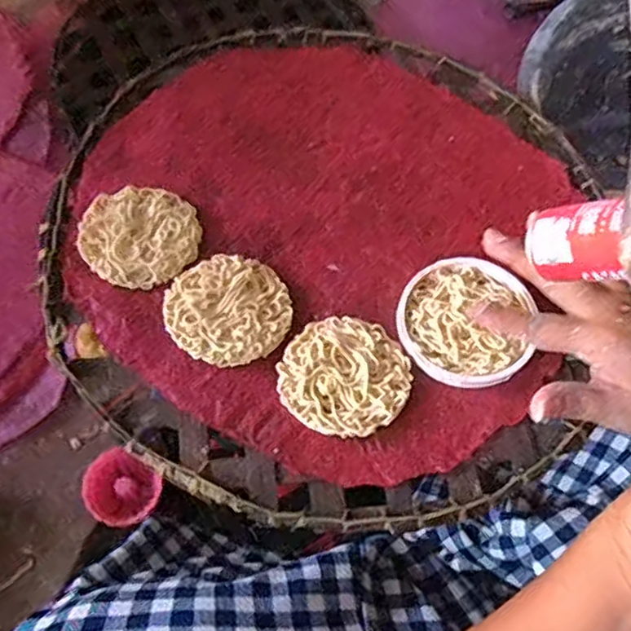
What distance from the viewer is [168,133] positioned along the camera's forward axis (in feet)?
1.49

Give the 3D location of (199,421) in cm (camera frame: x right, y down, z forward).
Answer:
(-6.8, 6.2, 36.5)

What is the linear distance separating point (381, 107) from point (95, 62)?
40.6 centimetres

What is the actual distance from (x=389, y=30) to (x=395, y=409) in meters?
0.62

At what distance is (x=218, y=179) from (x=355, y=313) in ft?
0.46

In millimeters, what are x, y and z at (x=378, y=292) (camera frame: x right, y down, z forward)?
(42, -15, 415)

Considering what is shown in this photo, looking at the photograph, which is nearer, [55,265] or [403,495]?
[403,495]

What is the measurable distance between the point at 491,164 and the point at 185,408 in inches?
11.09

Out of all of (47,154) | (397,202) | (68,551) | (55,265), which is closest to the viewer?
(55,265)

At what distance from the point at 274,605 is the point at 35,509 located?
0.28 metres

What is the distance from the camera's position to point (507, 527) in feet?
1.42

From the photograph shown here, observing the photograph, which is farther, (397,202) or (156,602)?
(397,202)

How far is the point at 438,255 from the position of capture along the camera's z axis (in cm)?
42.8

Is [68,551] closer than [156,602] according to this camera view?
No

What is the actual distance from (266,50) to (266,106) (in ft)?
0.18

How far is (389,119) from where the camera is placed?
1.580 ft

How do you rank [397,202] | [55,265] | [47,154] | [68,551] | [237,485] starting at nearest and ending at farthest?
[237,485] → [55,265] → [397,202] → [68,551] → [47,154]

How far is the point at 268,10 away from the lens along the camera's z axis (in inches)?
30.74

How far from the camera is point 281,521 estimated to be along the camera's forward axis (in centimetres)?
34.2

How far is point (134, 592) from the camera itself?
14.36 inches

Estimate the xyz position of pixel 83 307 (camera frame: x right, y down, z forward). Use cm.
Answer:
(-14.6, -0.5, 39.5)

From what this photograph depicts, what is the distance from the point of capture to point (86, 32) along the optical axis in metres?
0.73

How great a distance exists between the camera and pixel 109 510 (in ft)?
1.69
